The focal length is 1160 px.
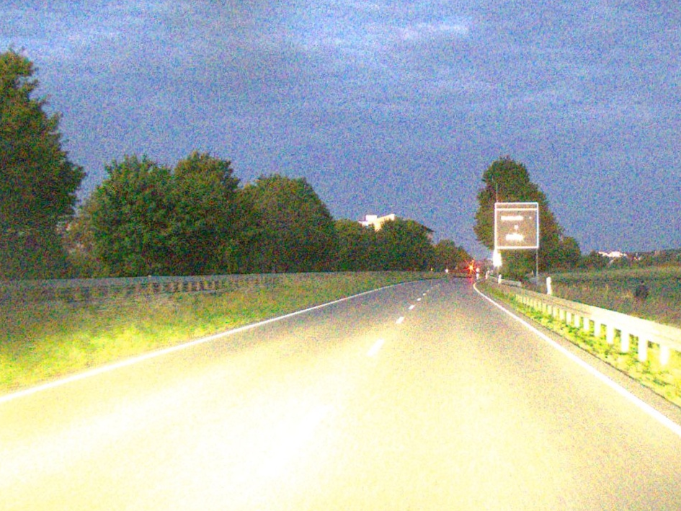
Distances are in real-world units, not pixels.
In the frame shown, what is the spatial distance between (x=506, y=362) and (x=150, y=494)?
37.7 ft

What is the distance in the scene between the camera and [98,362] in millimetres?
18255

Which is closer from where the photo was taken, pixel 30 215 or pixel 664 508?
pixel 664 508

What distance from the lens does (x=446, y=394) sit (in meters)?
14.0

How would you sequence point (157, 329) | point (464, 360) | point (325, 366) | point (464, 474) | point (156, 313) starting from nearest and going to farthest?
point (464, 474) < point (325, 366) < point (464, 360) < point (157, 329) < point (156, 313)

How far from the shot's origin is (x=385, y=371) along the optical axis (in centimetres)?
1718

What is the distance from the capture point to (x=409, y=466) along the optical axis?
9020mm

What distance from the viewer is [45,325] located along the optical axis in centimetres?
1870

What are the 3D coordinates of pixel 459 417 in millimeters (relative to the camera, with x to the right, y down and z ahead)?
(1225, 1590, 11912)

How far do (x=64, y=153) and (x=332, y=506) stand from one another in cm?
4964

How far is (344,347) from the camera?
72.3 ft

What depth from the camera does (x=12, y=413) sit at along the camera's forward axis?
12.1 meters

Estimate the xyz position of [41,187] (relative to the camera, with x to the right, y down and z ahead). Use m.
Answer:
(-14.30, -3.10, 58.28)

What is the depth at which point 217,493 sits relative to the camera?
8.03 metres

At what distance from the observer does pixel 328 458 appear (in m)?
9.38

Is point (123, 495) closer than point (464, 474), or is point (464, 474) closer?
point (123, 495)

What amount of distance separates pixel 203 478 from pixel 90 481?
776 millimetres

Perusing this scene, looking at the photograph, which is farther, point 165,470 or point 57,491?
point 165,470

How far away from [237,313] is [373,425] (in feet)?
67.2

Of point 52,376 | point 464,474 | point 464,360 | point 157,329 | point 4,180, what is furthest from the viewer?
point 4,180

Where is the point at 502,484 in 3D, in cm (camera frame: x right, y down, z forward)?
(116, 156, 822)

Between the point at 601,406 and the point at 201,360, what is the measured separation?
783cm

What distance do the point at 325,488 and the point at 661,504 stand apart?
2.31 metres
